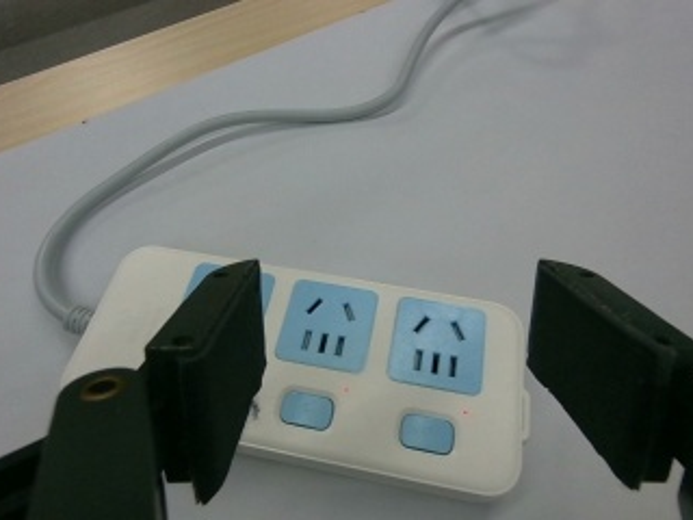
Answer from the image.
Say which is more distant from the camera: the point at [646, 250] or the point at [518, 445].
It's the point at [646, 250].
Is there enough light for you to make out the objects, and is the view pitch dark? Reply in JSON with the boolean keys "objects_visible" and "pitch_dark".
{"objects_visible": true, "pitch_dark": false}
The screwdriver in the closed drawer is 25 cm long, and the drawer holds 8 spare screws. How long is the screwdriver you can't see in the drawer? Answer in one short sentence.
The screwdriver is 25 cm long.
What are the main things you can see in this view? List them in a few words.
Power strip, grey cord, table, black gripper fingers
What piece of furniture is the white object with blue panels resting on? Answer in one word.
Table
